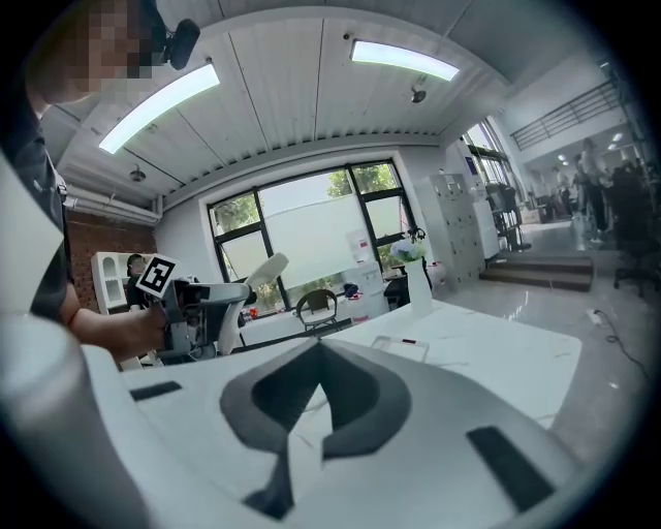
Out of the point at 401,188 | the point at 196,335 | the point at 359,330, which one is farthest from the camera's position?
the point at 401,188

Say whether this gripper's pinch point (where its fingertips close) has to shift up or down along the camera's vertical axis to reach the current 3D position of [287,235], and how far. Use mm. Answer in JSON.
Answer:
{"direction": "up", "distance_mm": 536}

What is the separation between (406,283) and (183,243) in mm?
3367

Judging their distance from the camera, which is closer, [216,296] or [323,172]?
[216,296]

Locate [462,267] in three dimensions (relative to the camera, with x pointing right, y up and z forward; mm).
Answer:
(2153, -42, 2010)

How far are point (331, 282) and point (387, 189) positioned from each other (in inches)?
80.71

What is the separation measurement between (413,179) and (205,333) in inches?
129.16

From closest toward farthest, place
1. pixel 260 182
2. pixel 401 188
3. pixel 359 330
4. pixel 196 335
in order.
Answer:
1. pixel 196 335
2. pixel 359 330
3. pixel 260 182
4. pixel 401 188

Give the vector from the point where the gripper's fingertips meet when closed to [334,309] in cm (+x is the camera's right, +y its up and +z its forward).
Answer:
(11.4, -54.1, 189.9)

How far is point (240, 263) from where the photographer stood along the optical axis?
248.0 centimetres

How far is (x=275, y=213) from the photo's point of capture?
2.487 meters

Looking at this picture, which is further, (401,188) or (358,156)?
(401,188)

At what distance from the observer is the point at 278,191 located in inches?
98.05

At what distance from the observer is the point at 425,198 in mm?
2231

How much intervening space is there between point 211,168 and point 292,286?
232.7 centimetres

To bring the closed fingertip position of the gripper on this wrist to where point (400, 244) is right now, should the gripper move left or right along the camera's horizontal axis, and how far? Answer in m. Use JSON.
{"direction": "right", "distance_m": 0.283}

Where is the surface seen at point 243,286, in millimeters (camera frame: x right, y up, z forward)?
(-129, -35, 227)

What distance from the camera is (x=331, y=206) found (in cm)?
257.5

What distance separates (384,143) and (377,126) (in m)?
0.328

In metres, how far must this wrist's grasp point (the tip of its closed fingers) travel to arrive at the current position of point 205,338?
0.230

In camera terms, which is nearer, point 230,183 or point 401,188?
point 230,183

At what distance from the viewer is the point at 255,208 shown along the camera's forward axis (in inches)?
96.92

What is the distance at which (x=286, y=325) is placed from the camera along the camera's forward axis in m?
2.259

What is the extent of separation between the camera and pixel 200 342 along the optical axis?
0.655 ft

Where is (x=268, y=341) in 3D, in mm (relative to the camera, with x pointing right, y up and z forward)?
(-909, -1212, 2229)

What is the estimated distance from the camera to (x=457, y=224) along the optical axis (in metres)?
2.005

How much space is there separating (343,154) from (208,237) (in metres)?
2.612
